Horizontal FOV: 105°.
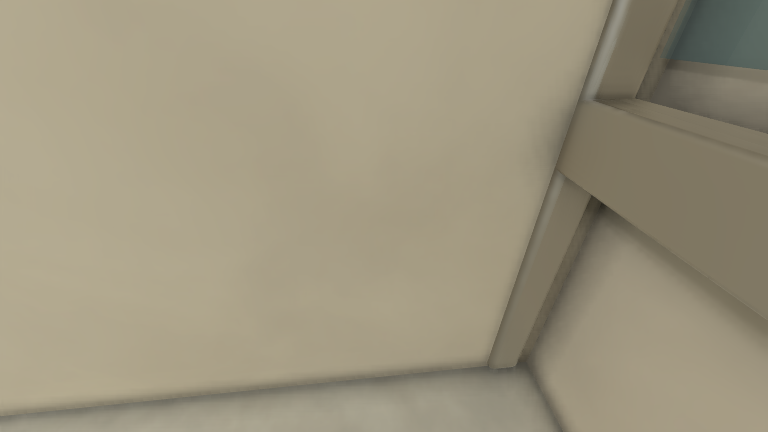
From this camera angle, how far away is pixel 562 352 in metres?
0.404

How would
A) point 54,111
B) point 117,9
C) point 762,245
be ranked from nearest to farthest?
1. point 762,245
2. point 117,9
3. point 54,111

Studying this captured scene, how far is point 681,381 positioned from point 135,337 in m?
0.571

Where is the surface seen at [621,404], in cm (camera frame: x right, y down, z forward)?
(25.2, 20.0, 31.5)

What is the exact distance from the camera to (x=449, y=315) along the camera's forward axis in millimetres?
406

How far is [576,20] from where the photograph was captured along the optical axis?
22.6cm

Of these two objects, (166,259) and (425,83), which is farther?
(166,259)

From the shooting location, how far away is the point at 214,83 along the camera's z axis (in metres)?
0.223

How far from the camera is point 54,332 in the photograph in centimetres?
34.6

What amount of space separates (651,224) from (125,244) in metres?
0.445

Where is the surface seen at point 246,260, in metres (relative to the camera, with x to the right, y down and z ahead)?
(-0.147, 0.048, 0.318)

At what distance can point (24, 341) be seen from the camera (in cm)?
34.8

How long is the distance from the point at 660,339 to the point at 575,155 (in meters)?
0.184

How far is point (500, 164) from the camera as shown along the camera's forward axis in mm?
287

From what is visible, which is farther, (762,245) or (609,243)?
(609,243)

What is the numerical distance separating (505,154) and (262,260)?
27.1 centimetres

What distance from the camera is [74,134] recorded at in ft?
0.762

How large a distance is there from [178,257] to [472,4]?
35.0cm

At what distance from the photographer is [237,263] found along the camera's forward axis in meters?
0.319

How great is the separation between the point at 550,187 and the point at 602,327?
175 millimetres

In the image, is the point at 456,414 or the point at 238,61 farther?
the point at 456,414

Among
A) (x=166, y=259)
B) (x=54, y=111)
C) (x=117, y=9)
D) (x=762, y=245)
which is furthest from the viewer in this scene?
(x=166, y=259)

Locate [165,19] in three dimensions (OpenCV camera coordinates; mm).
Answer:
(-147, -132, 199)
